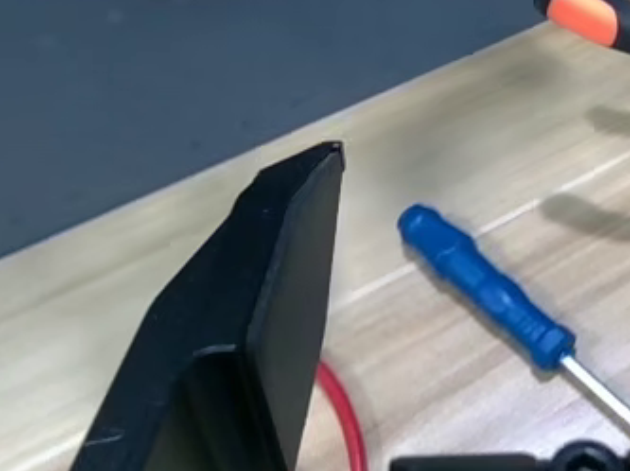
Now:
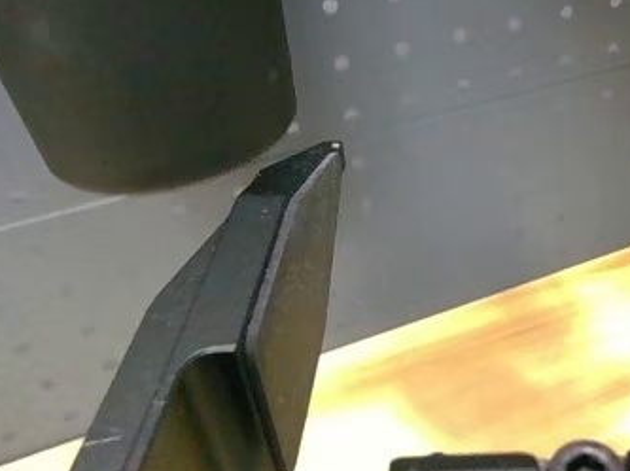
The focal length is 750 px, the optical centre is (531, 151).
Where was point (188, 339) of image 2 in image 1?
on the gripper
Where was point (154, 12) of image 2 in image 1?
out of view
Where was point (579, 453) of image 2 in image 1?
on the gripper
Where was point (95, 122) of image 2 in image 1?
out of view
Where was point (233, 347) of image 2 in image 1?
on the gripper
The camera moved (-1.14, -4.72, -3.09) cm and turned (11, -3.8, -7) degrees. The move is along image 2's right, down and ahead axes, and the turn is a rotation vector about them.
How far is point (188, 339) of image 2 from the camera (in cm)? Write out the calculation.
Match in image 1: it moves with the camera, so can't triangulate
Depth by eye: about 7.8 cm
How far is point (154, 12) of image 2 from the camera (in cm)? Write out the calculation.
Match in image 1: out of view, so can't triangulate
Depth by eye: about 15.2 cm
